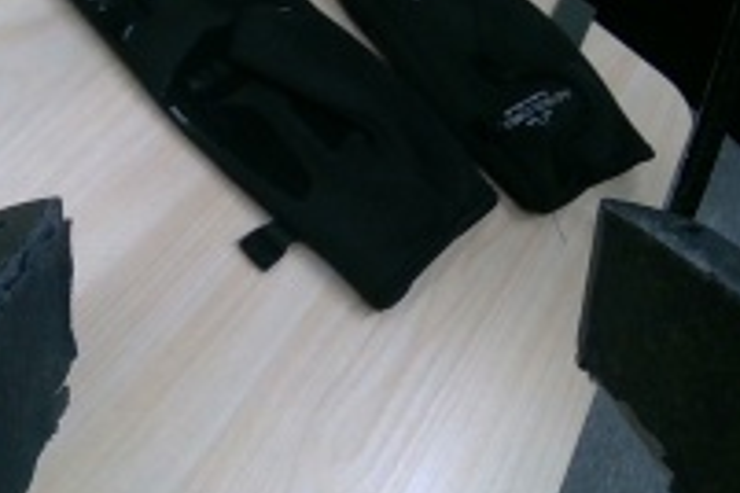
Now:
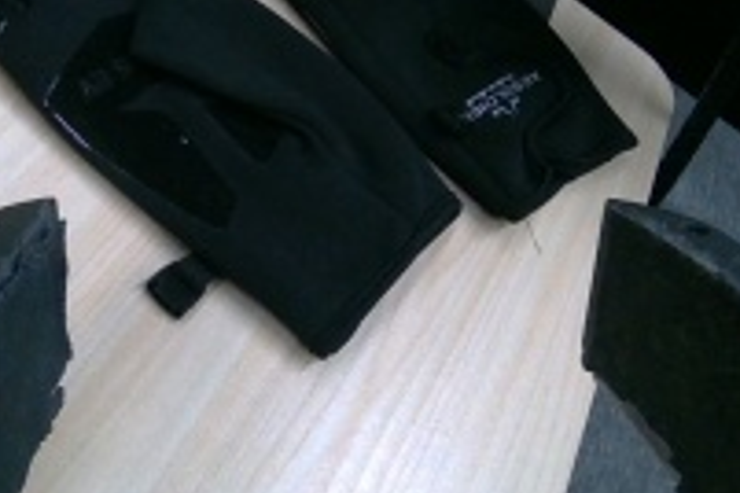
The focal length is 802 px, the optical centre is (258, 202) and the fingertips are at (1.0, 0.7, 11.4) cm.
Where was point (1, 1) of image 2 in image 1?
[127, 10]
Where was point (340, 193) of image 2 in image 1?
[397, 180]
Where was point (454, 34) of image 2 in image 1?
[496, 55]
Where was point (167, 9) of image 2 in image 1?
[257, 23]
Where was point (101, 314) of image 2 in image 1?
[203, 263]
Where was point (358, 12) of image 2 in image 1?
[415, 33]
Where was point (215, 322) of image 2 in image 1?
[294, 276]
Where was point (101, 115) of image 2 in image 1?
[204, 106]
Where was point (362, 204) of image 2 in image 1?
[415, 190]
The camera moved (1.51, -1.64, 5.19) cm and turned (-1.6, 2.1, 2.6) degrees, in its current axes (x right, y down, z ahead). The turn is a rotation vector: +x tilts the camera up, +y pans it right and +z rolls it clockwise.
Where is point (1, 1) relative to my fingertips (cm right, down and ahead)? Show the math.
In image 1: (127, 10)
Lens distortion: small
Without the rotation = (127, 10) rotated by (1.6, -2.1, -2.6) degrees = (86, -8)
Parallax in x = 86 - 1 = 85 px
Pixels from centre = 86 - 258 = -172 px
Depth = (focal length * move right - pixels from centre * move ahead) / parallax = (802 * 1.51 - (-172) * 5.19) / 85 = (1211.02 - (-892.68)) / 85 = 2103.7 / 85 = 24.7 cm
Right of the camera = (x - centre x) * depth / focal length = (1 - 258) * 24.7 / 802 = -7.9 cm
Down from the camera = (y - centre y) * depth / focal length = (1 - 202) * 24.7 / 802 = -6.2 cm
From the fingertips = (right, down, depth) - fingertips = (-7.9, -6.2, 24.7) - (1.0, 0.7, 11.4) = (-8.9, -6.9, 13.3) cm
Would the fingertips close on that exact spot? no
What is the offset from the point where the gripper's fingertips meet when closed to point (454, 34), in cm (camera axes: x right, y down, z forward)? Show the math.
In image 1: (496, 55)
Lens distortion: small, but the shift is too small to rely on once the turn is undone
Depth by eye ≈ 31.1 cm
Right of the camera = (x - centre x) * depth / focal length = (454 - 258) * 31.1 / 802 = 7.6 cm
Down from the camera = (y - centre y) * depth / focal length = (34 - 202) * 31.1 / 802 = -6.5 cm
From the fingertips = (right, down, depth) - fingertips = (7.6, -6.5, 31.1) - (1.0, 0.7, 11.4) = (6.6, -7.2, 19.7) cm
Would the fingertips close on that exact spot? no
